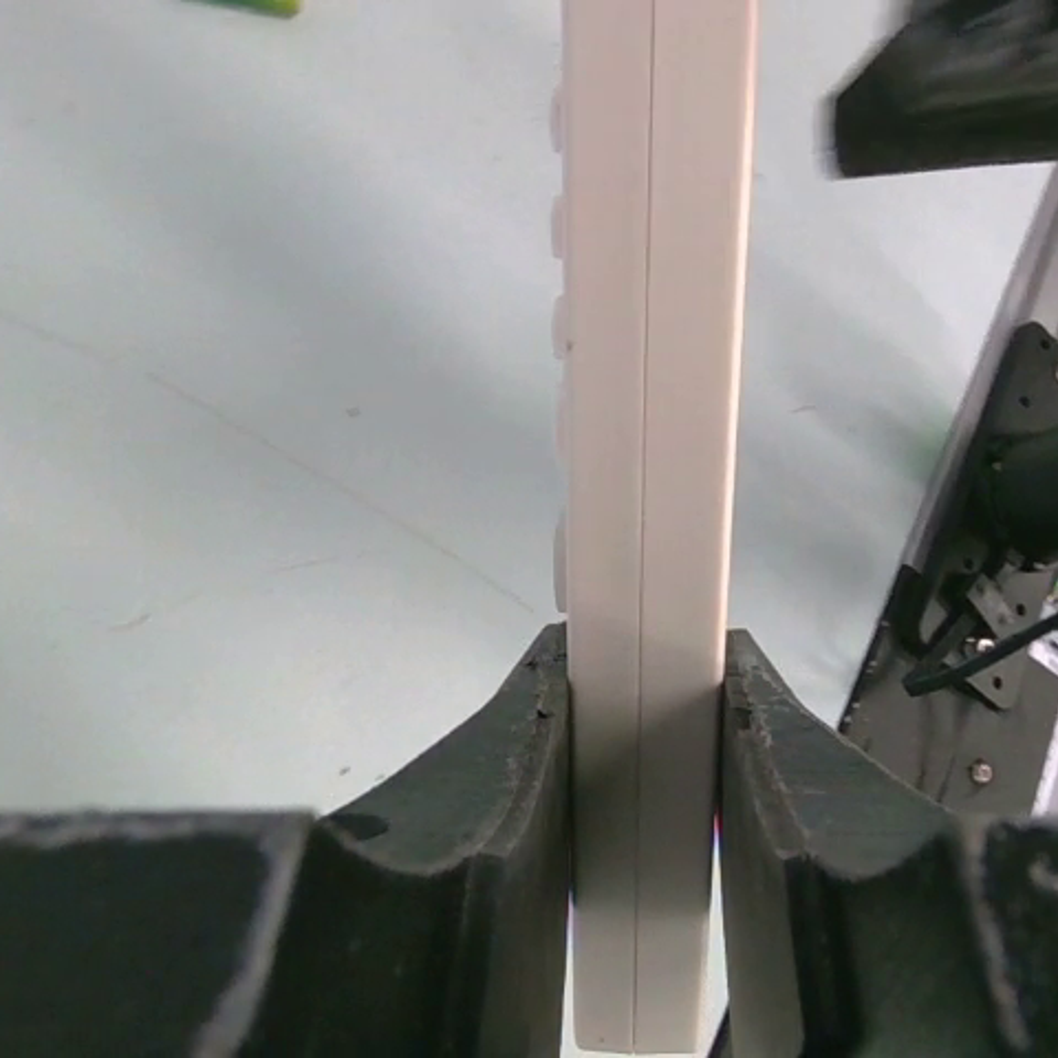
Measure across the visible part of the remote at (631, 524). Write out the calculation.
True span ~ 1.9 cm
Edge pixels: (563, 522), (730, 529)
Apparent span = sqrt((730 - 563)**2 + (529 - 522)**2) = 167 px
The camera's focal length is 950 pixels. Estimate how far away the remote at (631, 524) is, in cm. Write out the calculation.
Distance = focal length * true span / apparent span = 950 * 1.9 / 167 = 10.8 cm
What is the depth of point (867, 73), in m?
0.155
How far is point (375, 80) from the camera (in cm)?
33.6
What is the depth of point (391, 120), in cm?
33.7
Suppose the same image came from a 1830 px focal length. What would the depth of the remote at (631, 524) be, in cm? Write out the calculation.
Distance = focal length * true span / apparent span = 1830 * 1.9 / 167 = 20.8 cm
